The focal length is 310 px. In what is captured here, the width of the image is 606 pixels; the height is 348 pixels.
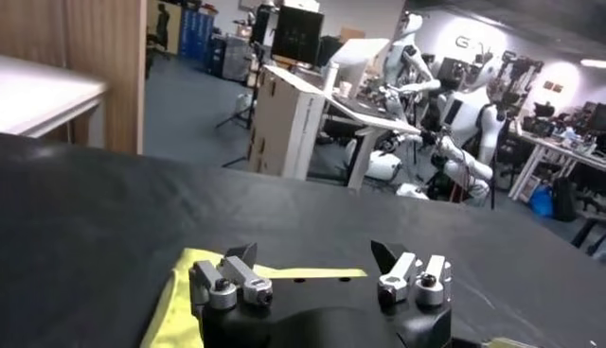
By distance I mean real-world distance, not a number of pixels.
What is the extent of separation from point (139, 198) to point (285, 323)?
389mm

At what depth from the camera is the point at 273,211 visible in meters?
0.506

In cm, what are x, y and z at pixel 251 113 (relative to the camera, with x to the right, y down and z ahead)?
(-61.2, -73.1, 368.4)

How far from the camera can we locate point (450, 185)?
219.0cm

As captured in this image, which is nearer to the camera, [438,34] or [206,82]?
[206,82]

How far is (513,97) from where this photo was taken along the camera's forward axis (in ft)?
7.802

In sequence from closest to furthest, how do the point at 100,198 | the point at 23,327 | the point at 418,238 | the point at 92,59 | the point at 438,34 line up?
the point at 23,327 < the point at 100,198 < the point at 418,238 < the point at 92,59 < the point at 438,34

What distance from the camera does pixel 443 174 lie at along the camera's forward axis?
2.267 m

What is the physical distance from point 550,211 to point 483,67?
7.337ft

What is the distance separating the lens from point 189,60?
6.710m

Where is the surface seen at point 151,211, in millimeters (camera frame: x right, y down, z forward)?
(-209, 50, 426)

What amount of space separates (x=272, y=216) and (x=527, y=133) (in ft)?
12.205

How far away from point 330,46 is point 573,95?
3761mm

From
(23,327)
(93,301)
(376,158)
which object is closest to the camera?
(23,327)

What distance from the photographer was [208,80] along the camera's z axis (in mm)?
5407

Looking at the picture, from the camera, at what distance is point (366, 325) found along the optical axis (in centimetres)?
12.8

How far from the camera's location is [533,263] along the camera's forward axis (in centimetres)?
57.9

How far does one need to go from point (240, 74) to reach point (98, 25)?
519.0 centimetres

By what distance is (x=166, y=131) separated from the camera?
285.6 cm

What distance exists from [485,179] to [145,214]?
77.69 inches

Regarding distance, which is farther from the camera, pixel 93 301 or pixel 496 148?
pixel 496 148

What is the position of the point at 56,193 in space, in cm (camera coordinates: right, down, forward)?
(-32.6, 2.5, 40.7)

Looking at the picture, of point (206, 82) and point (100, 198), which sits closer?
point (100, 198)
